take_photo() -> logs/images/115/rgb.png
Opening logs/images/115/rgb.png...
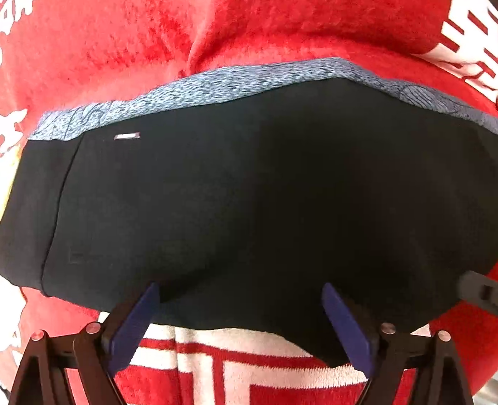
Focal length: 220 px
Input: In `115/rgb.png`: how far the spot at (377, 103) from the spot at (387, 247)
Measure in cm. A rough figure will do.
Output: 11
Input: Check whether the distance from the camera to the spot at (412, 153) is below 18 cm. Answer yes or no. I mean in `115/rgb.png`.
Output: Yes
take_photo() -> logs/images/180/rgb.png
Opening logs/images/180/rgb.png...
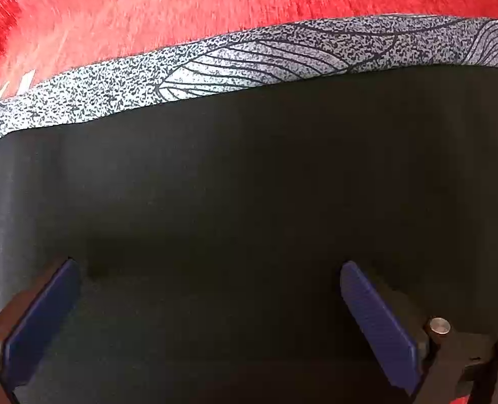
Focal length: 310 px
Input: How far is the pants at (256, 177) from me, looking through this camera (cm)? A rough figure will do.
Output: 12
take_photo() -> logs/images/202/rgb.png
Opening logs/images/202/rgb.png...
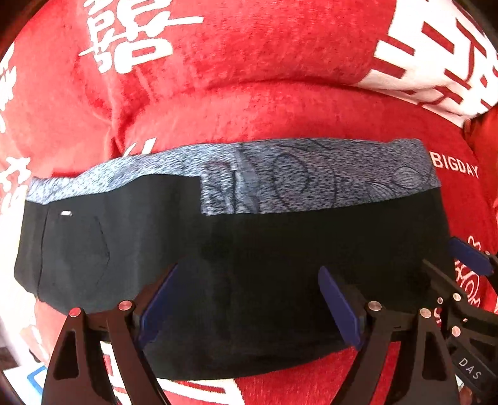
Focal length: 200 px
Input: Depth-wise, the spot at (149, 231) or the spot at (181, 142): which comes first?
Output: spot at (149, 231)
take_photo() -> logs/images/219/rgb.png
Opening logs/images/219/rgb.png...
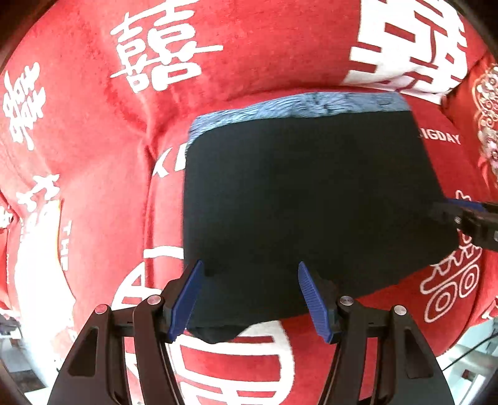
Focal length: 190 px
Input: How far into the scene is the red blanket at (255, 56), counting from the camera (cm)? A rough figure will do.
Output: 20
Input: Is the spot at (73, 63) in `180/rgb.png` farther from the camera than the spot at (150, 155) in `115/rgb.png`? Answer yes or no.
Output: Yes
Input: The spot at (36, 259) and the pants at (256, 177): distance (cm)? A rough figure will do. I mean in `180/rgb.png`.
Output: 11
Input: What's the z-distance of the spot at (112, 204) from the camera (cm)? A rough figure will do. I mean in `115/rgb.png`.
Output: 12
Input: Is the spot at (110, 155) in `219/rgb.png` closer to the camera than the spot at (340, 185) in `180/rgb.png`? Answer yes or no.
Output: No
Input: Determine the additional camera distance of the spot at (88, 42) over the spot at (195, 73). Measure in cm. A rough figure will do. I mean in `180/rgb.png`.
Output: 3
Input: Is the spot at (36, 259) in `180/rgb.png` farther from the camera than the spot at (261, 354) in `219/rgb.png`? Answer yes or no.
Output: No
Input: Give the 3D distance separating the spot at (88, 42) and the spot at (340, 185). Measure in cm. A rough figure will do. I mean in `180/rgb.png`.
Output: 18
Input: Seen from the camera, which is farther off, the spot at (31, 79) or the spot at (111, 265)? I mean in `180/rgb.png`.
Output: spot at (31, 79)
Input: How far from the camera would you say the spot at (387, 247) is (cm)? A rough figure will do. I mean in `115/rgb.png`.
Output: 10
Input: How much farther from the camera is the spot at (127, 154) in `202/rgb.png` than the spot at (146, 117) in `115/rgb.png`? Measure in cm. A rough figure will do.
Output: 10
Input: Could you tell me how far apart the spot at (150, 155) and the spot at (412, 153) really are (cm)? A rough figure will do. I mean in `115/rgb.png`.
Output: 18
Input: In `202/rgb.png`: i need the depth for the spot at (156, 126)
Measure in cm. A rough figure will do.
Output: 24
